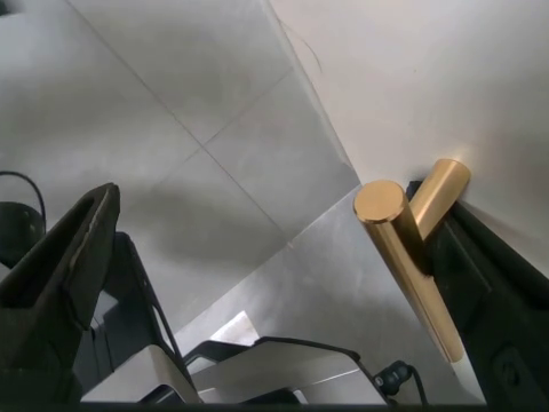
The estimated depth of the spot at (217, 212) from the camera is 780 mm.
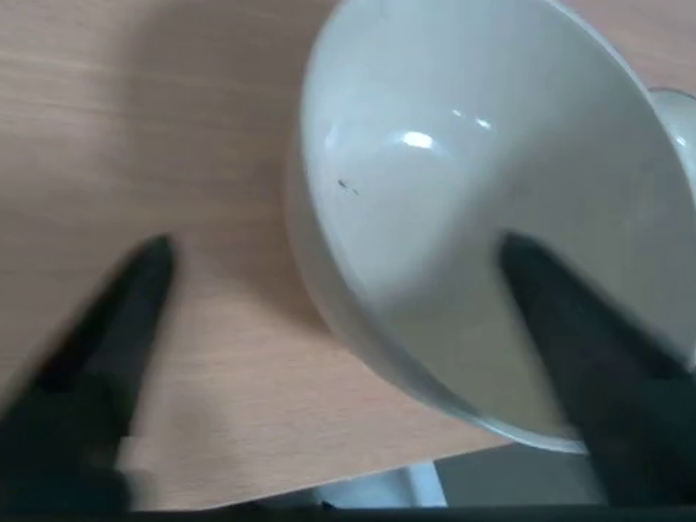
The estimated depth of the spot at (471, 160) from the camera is 190 mm.
